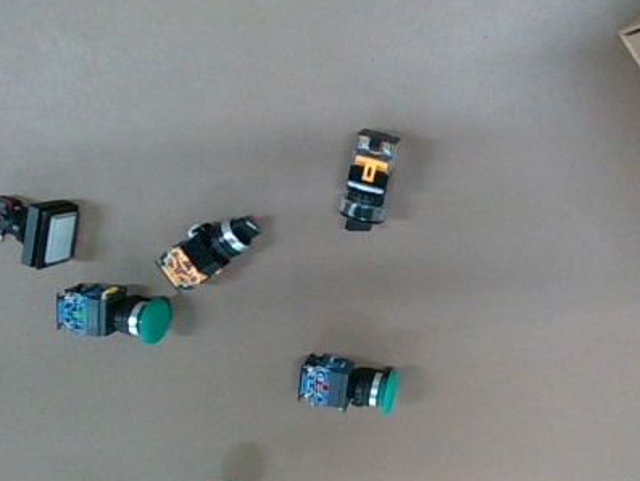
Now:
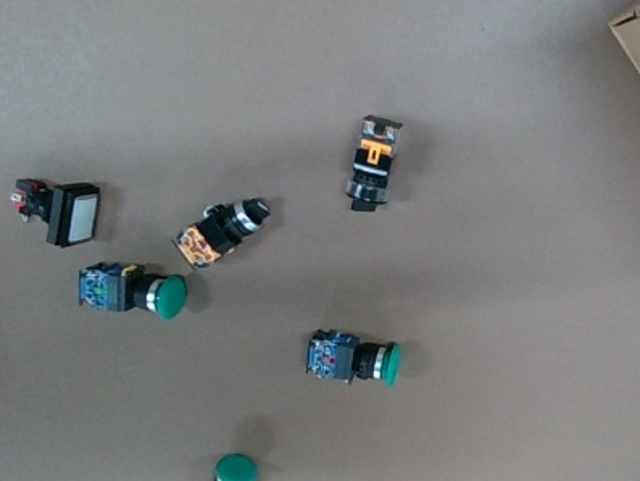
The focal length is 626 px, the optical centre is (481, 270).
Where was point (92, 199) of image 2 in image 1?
[70, 217]
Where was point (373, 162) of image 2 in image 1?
[368, 179]
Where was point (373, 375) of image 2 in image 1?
[368, 402]
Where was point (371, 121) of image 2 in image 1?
[366, 136]
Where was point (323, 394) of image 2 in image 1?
[316, 422]
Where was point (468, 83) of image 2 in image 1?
[469, 95]
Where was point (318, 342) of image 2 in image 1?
[311, 368]
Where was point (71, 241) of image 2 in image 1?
[48, 262]
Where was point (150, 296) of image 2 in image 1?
[132, 319]
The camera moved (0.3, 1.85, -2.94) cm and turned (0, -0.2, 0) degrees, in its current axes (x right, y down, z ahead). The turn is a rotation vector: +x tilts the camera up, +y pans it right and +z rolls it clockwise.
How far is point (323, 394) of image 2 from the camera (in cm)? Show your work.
Same point in image 1: (316, 422)
Lens distortion: small
Corrected for the turn = (316, 422) rotated by (0, 0.2, 0) degrees = (318, 422)
Parallax in y = 422 - 394 = 28 px
Pixels from centre = 422 - 270 = 152 px
Depth = (focal length · move down - pixels from centre · move ahead) / parallax = (626 · 1.85 - 152 · (-2.94)) / 28 = (1158.1 - (-446.88)) / 28 = 1604.98 / 28 = 57.3 cm
